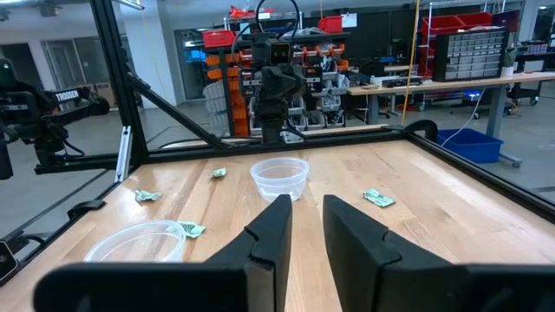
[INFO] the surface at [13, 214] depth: 93.3 inches.
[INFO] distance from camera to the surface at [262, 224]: 3.1 inches.
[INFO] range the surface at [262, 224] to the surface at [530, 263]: 15.3 inches.
